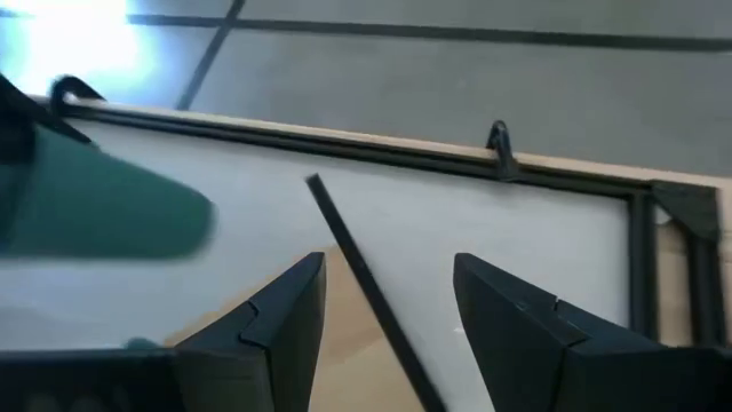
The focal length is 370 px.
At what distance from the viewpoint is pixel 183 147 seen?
0.56 metres

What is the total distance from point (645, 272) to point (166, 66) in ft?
6.42

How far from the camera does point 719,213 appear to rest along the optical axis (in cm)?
37.1

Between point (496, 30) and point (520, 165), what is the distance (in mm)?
1285

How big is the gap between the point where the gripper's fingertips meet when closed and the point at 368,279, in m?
0.28

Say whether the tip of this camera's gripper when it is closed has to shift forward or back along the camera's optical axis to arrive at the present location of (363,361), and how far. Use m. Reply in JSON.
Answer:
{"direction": "forward", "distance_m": 0.237}

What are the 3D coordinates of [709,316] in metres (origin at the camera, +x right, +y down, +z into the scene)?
(0.305, 0.097, 0.326)

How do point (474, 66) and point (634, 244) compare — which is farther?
point (474, 66)

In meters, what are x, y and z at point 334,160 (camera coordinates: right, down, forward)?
(-0.040, -0.062, 0.498)

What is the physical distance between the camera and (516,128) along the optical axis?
1.28 metres

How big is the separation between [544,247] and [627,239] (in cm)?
8.4

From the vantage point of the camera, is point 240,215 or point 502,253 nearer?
point 502,253

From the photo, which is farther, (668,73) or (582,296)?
(668,73)

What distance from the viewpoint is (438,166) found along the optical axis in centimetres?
45.5

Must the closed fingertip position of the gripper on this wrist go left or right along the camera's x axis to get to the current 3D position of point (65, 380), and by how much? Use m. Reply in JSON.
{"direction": "left", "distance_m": 0.038}

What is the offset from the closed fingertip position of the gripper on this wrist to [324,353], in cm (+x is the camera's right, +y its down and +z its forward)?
(-4.9, 12.2, 24.8)

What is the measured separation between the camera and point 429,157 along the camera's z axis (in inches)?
18.25

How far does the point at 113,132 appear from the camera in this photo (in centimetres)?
60.6

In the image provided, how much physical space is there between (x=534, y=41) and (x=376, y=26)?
64.4 centimetres

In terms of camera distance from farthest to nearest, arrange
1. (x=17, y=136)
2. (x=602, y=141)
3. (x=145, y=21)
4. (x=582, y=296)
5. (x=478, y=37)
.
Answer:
(x=145, y=21) > (x=478, y=37) > (x=602, y=141) > (x=582, y=296) > (x=17, y=136)

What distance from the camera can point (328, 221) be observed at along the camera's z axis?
1.497ft

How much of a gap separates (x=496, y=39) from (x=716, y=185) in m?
1.25

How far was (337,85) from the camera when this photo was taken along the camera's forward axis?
150.2cm

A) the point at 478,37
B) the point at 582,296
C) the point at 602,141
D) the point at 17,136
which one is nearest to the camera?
the point at 17,136

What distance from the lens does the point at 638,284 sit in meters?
0.34

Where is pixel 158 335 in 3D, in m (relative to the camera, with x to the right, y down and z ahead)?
(-0.244, 0.152, 0.436)

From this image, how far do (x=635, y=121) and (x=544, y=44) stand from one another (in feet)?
1.46
